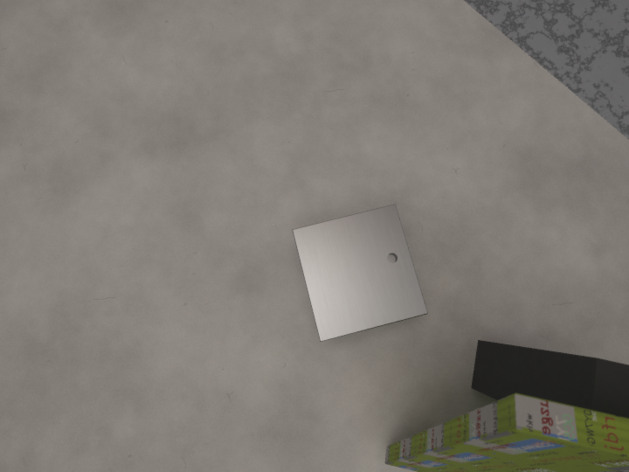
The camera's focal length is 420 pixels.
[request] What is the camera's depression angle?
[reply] 79°
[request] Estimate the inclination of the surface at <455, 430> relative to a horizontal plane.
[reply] 90°
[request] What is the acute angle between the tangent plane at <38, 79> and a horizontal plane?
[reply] 0°
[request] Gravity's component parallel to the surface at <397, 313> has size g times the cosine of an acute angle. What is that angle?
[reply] 90°
